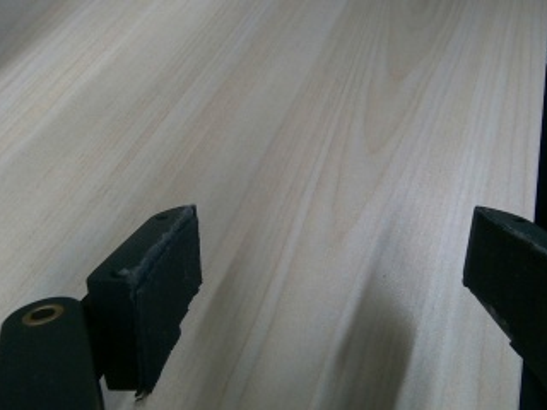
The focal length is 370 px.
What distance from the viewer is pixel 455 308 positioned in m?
0.124

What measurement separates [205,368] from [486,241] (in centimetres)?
8.6

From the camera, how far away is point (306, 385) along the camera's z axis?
0.112m

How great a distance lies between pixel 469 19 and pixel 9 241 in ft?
0.750

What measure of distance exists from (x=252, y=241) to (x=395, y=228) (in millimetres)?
53

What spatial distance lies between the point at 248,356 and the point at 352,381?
3.3cm

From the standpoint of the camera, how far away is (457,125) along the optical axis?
158 mm

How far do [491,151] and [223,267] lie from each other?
0.123 m

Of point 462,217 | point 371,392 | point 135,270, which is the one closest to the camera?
point 135,270

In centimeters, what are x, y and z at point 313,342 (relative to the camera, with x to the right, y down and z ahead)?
(1.3, 4.4, 11.7)

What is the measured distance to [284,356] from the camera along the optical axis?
11.5 cm

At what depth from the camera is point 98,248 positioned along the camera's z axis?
126mm

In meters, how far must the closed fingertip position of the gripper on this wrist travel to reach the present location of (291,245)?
0.022

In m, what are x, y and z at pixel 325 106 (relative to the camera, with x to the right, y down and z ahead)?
(0.022, -0.042, 0.157)

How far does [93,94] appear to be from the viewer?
15.3 centimetres

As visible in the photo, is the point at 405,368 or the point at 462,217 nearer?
the point at 405,368

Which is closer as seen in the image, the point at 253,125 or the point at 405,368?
the point at 405,368

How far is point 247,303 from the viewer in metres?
0.121

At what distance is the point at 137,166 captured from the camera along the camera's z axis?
14.0cm

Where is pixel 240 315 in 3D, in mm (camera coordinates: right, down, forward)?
(-10, 35, 119)

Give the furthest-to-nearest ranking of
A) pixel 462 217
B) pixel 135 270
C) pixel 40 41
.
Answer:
pixel 40 41 → pixel 462 217 → pixel 135 270

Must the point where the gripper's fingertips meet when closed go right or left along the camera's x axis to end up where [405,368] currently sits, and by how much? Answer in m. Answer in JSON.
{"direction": "right", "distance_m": 0.024}

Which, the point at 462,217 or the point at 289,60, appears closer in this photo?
the point at 462,217

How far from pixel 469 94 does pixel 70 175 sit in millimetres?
171

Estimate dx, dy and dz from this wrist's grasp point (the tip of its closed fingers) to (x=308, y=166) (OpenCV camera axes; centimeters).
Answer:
(-0.4, -2.3, 3.2)

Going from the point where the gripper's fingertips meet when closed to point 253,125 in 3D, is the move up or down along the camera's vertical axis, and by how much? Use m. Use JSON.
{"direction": "up", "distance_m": 0.040}

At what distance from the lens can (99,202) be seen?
0.133 metres
